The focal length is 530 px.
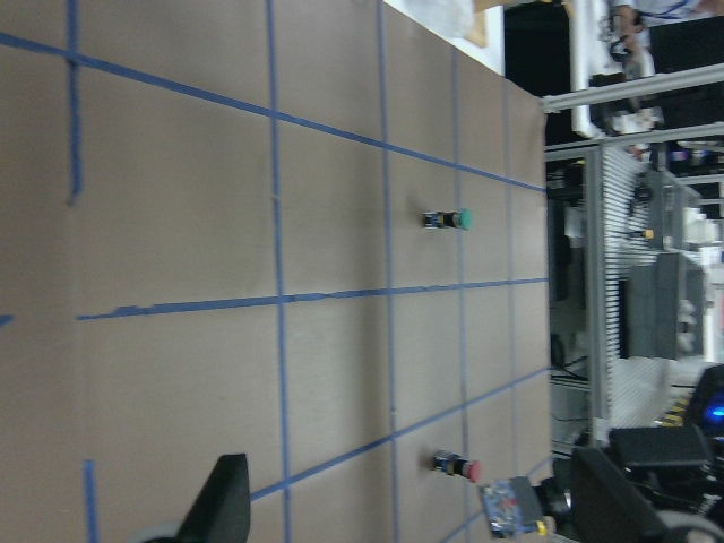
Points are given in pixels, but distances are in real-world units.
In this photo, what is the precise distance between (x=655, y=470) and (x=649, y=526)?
0.32m

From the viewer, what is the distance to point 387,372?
854 mm

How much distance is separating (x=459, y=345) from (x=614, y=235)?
1076mm

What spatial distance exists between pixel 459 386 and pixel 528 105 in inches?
26.97

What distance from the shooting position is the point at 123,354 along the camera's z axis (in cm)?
51.9

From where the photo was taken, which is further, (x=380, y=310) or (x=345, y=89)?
(x=380, y=310)

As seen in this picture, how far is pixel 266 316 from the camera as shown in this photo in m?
0.66

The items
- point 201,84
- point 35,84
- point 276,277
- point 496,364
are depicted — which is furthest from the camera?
point 496,364

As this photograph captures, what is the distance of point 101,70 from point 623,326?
68.60 inches

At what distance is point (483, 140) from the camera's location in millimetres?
1081

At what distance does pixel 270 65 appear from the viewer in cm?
65.2

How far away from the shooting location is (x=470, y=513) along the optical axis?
1.07 meters

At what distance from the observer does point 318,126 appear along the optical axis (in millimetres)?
719

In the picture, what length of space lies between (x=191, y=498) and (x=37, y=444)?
182 mm

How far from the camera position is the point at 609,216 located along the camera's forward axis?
1.79m

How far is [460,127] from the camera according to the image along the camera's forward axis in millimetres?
1011

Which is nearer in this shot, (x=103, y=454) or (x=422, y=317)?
(x=103, y=454)

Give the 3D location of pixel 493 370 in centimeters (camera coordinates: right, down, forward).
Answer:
(26.5, 21.4, 114.3)

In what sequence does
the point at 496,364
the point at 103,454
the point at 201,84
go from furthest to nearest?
the point at 496,364 → the point at 201,84 → the point at 103,454

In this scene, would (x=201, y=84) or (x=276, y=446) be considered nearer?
(x=201, y=84)

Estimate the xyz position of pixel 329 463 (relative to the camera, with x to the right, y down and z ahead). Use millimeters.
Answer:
(-59, 274, 754)

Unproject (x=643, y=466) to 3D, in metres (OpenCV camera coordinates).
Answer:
(0.192, 0.138, 0.373)

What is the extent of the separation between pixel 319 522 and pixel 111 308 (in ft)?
1.40
